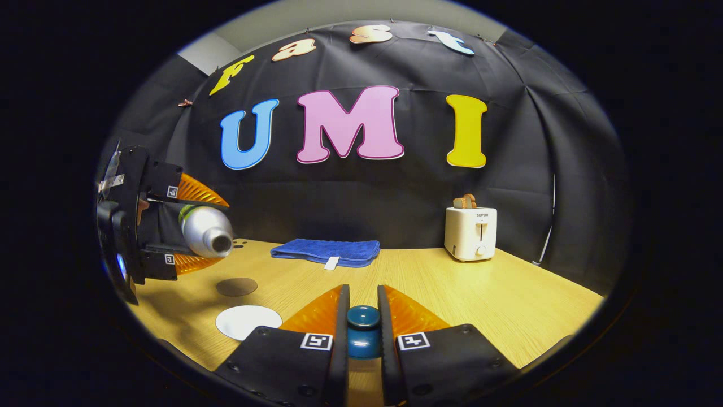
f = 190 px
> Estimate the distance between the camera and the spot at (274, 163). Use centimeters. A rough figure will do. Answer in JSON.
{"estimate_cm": 62}
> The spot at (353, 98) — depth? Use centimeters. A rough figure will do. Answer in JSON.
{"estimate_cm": 54}
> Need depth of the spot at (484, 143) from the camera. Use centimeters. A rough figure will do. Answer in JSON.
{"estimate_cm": 51}
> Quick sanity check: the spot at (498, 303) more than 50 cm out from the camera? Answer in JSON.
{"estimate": false}
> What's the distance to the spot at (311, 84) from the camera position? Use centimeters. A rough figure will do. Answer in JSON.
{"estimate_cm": 54}
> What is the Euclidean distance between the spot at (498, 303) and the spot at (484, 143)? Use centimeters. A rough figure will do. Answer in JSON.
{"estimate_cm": 59}
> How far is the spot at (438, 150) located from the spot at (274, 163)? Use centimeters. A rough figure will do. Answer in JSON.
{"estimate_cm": 61}
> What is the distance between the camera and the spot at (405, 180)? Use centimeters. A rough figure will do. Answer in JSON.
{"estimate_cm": 61}
